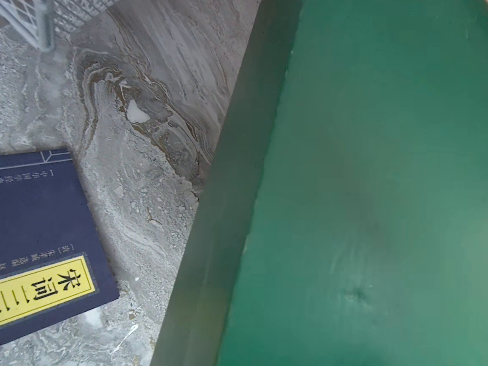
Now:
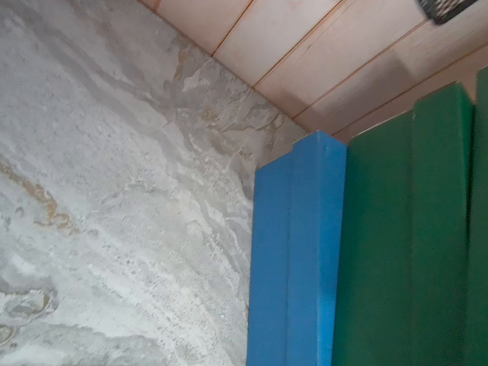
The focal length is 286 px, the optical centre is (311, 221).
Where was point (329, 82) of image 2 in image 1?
hidden
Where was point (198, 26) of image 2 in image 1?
hidden
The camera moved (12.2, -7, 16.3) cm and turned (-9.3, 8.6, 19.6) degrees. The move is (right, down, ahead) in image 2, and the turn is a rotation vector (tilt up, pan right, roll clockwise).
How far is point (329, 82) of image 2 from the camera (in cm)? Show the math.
Same point in image 1: hidden, so can't triangulate
Depth ≈ 38.7 cm
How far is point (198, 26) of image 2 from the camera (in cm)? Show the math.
Same point in image 1: hidden, so can't triangulate
Depth ≈ 33.2 cm
